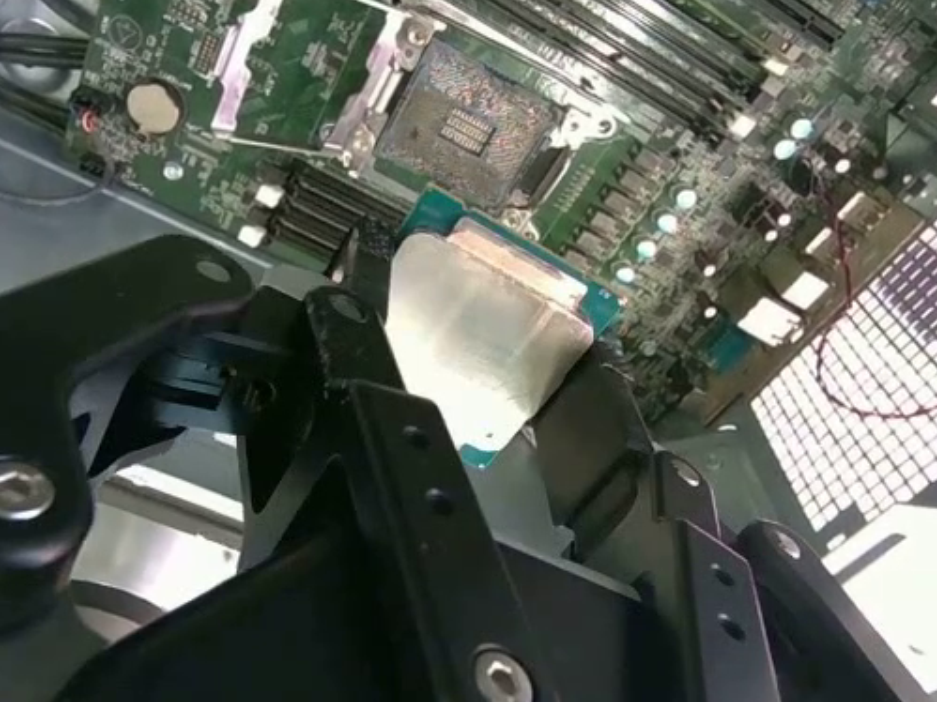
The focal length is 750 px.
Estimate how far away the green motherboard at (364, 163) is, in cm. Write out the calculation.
Physical size: about 32.5 cm
Edges: (83, 163), (885, 163)
Size in the image = 885 - 83 = 802 px
Distance from the camera = focal length * physical size / size in the image = 750 * 32.5 / 802 = 30.4 cm
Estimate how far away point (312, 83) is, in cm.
28.8
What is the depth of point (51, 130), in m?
0.32
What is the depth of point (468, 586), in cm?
6.9
